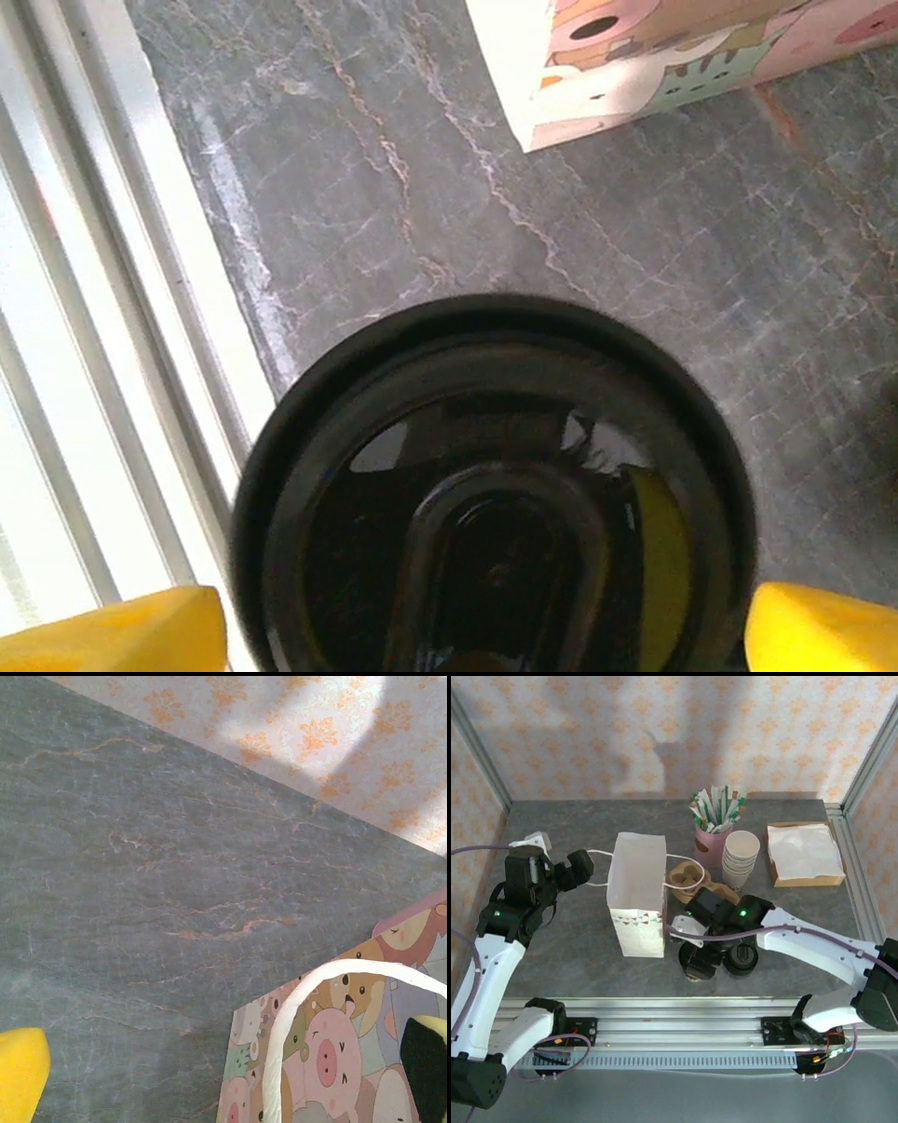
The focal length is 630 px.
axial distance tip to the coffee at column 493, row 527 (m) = 0.009
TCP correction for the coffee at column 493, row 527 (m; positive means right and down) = 0.001, -0.009
